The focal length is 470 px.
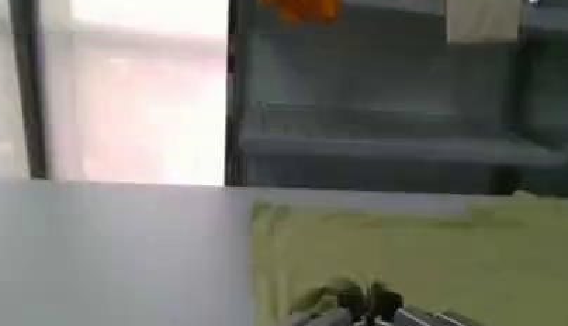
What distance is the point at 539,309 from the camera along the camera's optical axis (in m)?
0.361

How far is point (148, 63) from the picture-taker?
167.9 cm

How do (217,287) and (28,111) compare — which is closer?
(217,287)

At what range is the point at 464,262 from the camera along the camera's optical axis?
44.0 centimetres

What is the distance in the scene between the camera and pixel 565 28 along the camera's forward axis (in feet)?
3.783

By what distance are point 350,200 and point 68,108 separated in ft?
4.687

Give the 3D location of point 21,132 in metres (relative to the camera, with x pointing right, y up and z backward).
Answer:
(-0.916, 0.103, -1.757)

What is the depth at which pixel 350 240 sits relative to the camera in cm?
47.5

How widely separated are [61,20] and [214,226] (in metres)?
1.440

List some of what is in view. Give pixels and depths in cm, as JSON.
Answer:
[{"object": "shirt", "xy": [564, 280], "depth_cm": 41.3}]

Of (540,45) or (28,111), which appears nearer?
(540,45)

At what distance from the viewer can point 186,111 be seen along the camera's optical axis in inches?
67.43

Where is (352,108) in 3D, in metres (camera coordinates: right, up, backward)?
(0.230, 0.178, -1.533)

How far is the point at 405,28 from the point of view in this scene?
145.9 cm

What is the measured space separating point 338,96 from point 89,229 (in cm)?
114.2

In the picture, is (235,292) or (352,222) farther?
(352,222)

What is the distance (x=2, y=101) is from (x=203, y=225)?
5.077 ft

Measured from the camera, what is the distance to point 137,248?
0.442m
